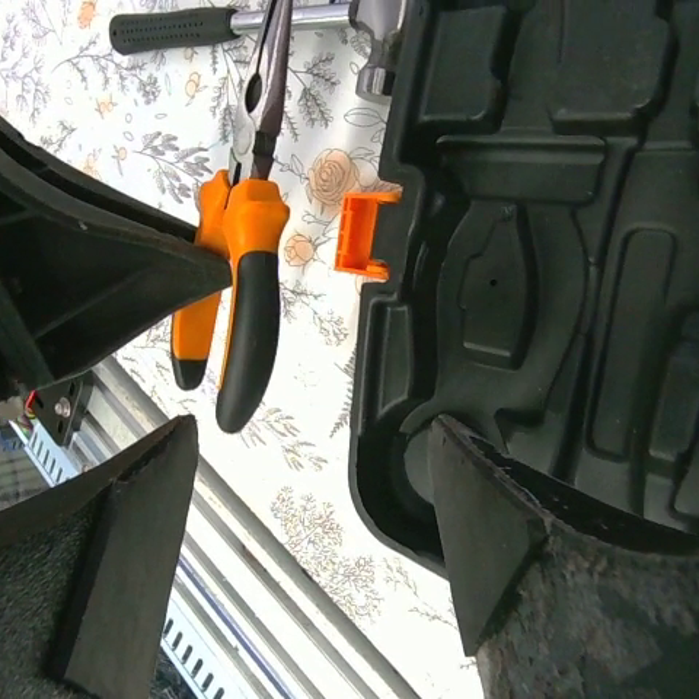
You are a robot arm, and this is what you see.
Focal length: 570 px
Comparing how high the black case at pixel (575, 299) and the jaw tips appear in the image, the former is higher.
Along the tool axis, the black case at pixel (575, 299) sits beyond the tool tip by 0.065 m.
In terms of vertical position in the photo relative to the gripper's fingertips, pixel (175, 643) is further down.
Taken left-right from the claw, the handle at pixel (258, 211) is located 0.018 m left.
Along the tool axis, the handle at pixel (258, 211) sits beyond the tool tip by 0.077 m.
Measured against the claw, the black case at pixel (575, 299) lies right.
